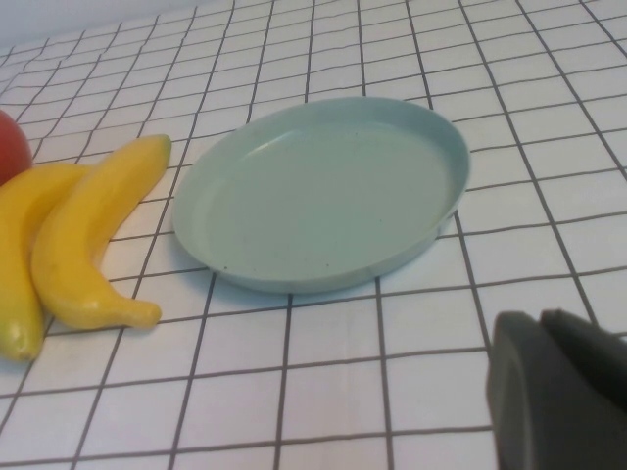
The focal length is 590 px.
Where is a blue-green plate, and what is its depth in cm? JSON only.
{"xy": [320, 196], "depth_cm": 40.5}
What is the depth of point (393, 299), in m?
0.326
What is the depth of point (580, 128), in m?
0.407
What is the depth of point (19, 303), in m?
0.339
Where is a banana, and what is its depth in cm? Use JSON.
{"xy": [76, 230], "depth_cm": 37.5}
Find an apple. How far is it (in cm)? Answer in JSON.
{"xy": [16, 161], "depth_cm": 45.2}
